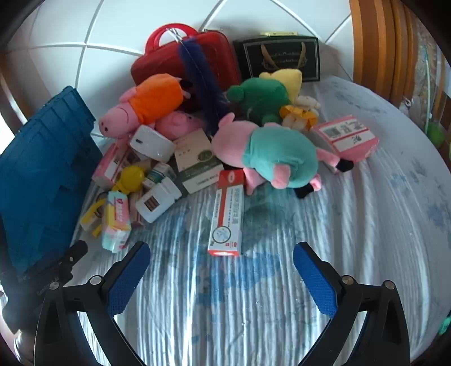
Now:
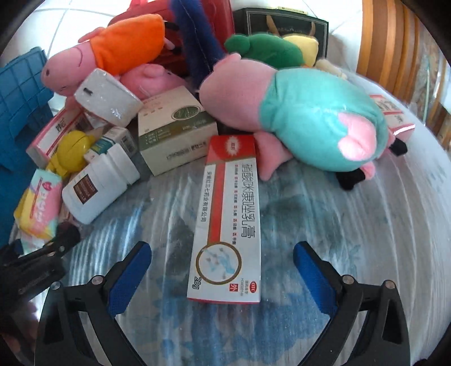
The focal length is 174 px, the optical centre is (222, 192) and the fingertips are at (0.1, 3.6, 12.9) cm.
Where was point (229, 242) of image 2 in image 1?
[226, 225]
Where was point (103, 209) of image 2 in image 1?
[161, 213]
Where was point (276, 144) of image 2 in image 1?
[255, 175]
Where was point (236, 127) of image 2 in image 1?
[233, 166]
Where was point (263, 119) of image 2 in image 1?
[245, 163]
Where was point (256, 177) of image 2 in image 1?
[241, 195]
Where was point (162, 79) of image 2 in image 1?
[186, 125]
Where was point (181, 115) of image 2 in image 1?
[202, 158]
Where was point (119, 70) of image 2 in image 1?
[154, 120]
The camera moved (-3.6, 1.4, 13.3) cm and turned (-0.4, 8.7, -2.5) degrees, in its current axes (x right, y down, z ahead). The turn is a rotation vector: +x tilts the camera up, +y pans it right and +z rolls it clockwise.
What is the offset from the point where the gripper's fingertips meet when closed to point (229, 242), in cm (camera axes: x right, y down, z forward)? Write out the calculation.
Same point in image 1: (226, 225)
Lens distortion: small
Corrected for the turn = (226, 225) rotated by (0.4, -8.7, 2.5) degrees = (198, 224)
Parallax in x = 198 - 229 = -31 px
Pixels from centre = 198 - 222 = -24 px
Depth = (focal length * move right - pixels from centre * move ahead) / parallax = (174 * (-3.6) - (-24) * 13.3) / (-31) = (-626.4 - (-319.2)) / (-31) = -307.2 / (-31) = 9.9 cm
Right of the camera = (x - centre x) * depth / focal length = (229 - 222) * 9.9 / 174 = 0.4 cm
Down from the camera = (y - centre y) * depth / focal length = (242 - 192) * 9.9 / 174 = 2.8 cm
Offset = (right, down, depth) - fingertips = (0.4, 2.8, 9.9) - (0.1, 3.6, 12.9) = (0.3, -0.8, -3.0) cm
Would closing now pinch that exact spot? maybe
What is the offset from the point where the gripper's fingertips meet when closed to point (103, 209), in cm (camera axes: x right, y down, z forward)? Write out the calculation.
Same point in image 1: (161, 213)
Lens distortion: too large to triangulate
Estimated depth ~ 14.0 cm
Right of the camera ~ -11.7 cm
Down from the camera ~ 1.6 cm
Offset = (right, down, depth) - fingertips = (-11.7, 1.6, 14.0) - (0.1, 3.6, 12.9) = (-11.8, -2.0, 1.1) cm
Would closing now pinch that exact spot? no
